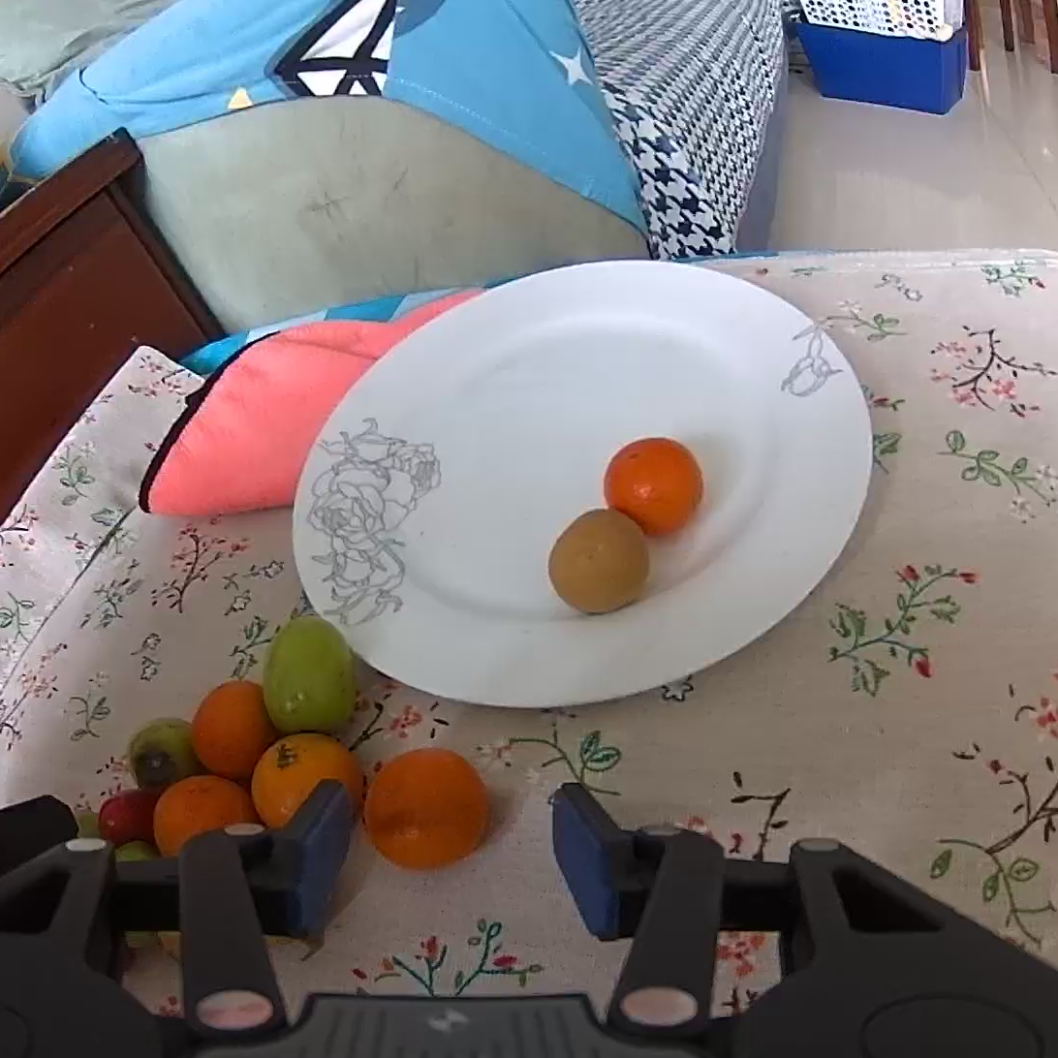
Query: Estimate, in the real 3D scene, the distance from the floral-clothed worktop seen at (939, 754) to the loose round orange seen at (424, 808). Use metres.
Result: 0.131
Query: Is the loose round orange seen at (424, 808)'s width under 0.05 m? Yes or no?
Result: Yes.
